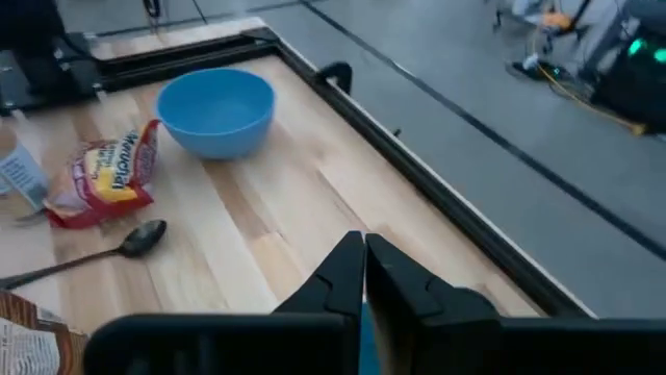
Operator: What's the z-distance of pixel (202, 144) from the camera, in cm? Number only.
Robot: 40.0
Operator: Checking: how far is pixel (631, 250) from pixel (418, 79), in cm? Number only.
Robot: 157.5
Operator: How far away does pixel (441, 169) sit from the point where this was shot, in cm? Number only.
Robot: 180.4
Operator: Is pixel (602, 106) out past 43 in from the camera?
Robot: Yes.
